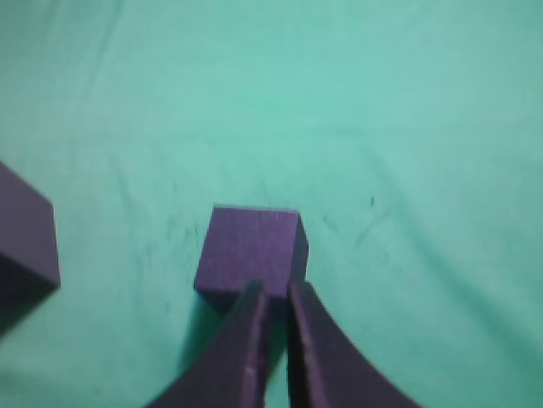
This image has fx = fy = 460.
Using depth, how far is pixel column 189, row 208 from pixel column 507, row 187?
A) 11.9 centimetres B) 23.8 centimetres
B

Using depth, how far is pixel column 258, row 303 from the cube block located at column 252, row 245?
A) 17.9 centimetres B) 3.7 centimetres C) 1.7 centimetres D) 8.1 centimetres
A

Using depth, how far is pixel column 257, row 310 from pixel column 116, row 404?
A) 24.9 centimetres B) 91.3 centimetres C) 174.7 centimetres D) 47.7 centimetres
A

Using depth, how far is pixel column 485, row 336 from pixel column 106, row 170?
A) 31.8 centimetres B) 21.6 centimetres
A

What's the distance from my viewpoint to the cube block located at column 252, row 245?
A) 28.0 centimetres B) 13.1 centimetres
A

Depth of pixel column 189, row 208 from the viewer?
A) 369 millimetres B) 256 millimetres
A

